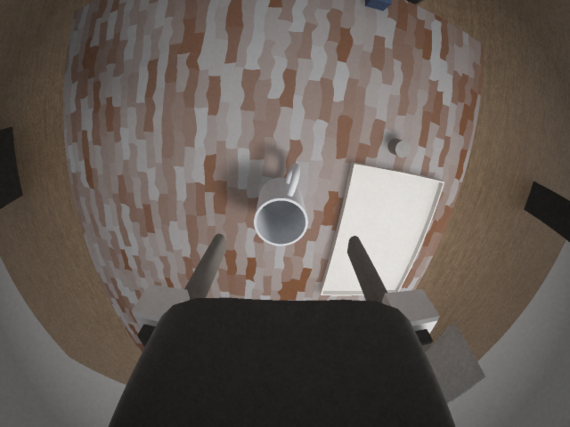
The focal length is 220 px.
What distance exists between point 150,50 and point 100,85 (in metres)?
0.12

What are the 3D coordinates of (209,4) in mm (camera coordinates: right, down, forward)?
(-116, -323, 223)

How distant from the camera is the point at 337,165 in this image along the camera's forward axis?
1.139 ft

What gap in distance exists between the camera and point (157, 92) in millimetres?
283

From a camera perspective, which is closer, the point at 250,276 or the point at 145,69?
the point at 145,69

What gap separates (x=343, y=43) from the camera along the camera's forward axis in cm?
26.1

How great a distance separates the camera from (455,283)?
1.48 metres

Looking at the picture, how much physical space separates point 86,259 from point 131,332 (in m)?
1.28

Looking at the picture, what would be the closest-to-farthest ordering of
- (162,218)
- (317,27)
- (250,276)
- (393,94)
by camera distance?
(317,27) → (393,94) → (162,218) → (250,276)

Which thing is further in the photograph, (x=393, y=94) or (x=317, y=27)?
(x=393, y=94)

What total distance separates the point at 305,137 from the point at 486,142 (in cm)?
144.1

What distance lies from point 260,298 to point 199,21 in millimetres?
541

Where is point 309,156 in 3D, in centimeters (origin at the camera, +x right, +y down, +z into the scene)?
(3.8, -8.9, 34.0)

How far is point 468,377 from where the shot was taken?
4.084 ft

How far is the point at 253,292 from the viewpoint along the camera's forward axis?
1.514 feet

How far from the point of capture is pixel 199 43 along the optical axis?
9.99 inches

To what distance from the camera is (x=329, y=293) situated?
45.5cm
